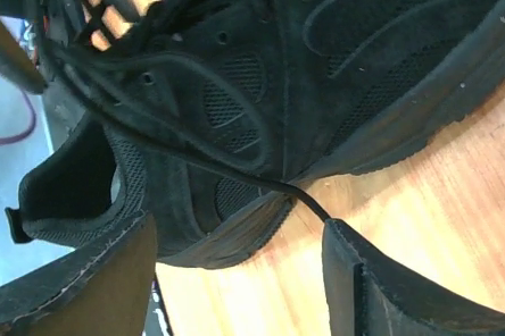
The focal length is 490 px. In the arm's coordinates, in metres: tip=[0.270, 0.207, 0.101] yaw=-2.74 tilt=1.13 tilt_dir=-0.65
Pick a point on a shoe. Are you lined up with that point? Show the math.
Shoe: pixel (350, 23)
Spot straight below the gripper: (393, 210)
Gap right in the image ≈ 0.023 m (measured in the arm's xy plane; from this camera angle, the point appears left of the landing spot)
Gap up in the image ≈ 0.062 m
Image right, in the arm's axes = (cos(yaw), sin(yaw)) = (cos(-2.74), sin(-2.74)) = (-0.920, -0.391)
Image up, in the arm's axes = (-sin(yaw), cos(yaw)) = (0.391, -0.920)
Move = gap right * image right + gap up * image up = 0.023 * (-0.920, -0.391) + 0.062 * (0.391, -0.920) = (0.003, -0.066) m
Goal = tip + move = (0.270, 0.207) + (0.003, -0.066) = (0.273, 0.141) m
Length of the move = sqrt(0.003^2 + (-0.066)^2) = 0.066 m
Lined up (within 0.02 m)? 0.066 >= 0.02, so no
